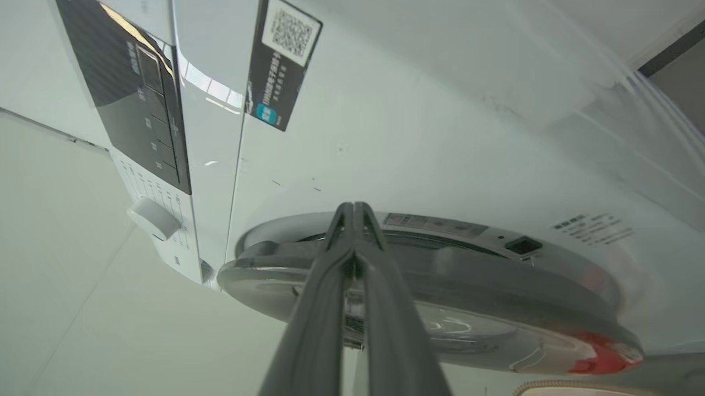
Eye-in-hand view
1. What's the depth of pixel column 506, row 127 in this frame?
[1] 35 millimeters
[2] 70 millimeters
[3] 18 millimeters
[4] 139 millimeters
4
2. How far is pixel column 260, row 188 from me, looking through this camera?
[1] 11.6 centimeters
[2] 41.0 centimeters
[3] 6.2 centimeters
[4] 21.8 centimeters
4
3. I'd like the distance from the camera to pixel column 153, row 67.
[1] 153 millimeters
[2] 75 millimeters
1
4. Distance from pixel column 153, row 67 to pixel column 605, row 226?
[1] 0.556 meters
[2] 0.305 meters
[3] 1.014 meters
2
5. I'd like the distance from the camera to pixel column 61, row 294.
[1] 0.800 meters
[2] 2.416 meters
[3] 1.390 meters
1
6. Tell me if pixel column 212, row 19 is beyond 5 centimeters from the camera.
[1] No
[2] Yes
2
